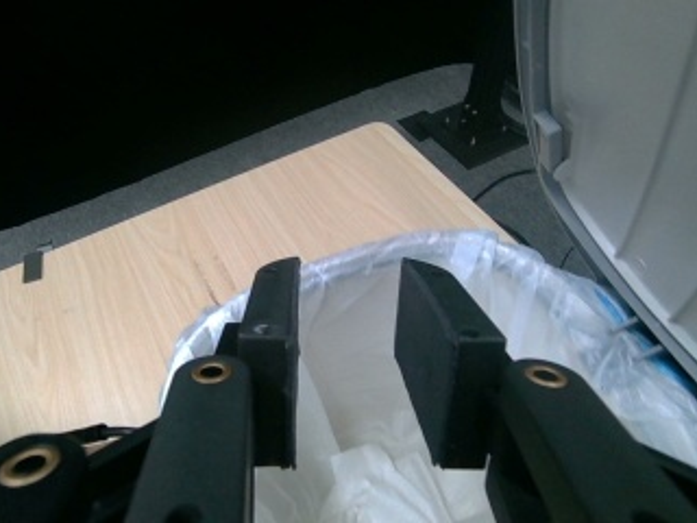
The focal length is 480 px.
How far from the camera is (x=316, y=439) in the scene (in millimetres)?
351

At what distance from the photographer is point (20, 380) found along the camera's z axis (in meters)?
0.45

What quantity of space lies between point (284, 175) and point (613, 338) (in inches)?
19.38

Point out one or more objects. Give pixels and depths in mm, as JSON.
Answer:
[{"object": "raised lid", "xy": [645, 140], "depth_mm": 169}]

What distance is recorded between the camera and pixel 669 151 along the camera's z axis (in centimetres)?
16.2

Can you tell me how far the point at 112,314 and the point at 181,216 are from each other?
155 millimetres

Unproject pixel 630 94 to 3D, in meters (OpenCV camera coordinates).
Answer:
(0.092, -0.055, 0.165)

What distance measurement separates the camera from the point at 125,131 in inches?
47.27

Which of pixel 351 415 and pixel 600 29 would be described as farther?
pixel 351 415

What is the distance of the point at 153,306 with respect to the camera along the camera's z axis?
20.02 inches

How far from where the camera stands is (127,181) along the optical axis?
51.87 inches

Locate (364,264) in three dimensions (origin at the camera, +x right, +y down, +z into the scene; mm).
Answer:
(8, 2, 251)

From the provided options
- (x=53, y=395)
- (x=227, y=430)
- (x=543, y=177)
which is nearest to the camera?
(x=227, y=430)

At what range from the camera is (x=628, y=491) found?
51mm

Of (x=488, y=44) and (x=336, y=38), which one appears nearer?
(x=336, y=38)

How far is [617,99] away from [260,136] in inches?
63.55

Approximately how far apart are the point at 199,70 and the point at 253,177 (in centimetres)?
72.9

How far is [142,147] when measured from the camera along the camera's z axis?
4.143 ft
